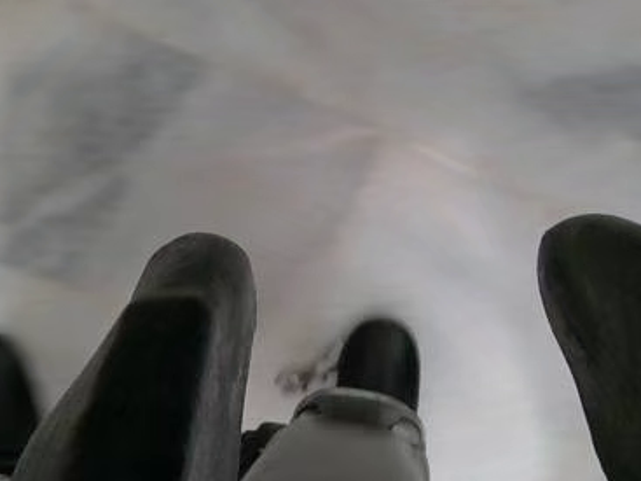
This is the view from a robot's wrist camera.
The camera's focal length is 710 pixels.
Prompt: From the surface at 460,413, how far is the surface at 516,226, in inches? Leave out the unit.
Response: 6.9

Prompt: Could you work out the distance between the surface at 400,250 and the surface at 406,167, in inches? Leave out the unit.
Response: 3.0

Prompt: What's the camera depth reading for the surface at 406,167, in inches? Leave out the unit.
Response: 25.5

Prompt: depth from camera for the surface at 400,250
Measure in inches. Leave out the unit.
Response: 25.4

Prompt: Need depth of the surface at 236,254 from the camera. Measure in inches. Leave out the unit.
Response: 3.9

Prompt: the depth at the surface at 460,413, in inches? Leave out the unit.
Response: 25.0

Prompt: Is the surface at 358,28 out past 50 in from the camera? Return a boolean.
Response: false

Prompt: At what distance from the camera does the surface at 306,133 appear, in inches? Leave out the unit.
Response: 25.7

